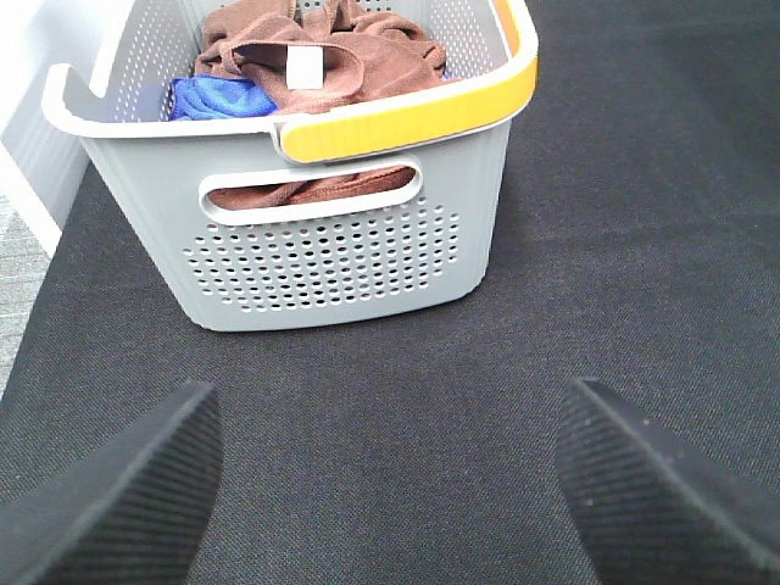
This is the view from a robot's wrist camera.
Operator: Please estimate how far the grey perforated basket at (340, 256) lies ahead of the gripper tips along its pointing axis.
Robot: 0.252m more.
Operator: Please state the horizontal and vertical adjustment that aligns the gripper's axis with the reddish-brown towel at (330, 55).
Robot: Move 0.038m left and 0.059m up.
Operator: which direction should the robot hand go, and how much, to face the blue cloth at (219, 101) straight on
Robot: The move is 0.132m left and 0.022m up.
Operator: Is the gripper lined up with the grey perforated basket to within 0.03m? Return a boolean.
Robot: False
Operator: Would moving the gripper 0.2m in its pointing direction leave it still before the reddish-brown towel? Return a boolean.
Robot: True
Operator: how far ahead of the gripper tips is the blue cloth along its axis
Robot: 0.413m ahead.
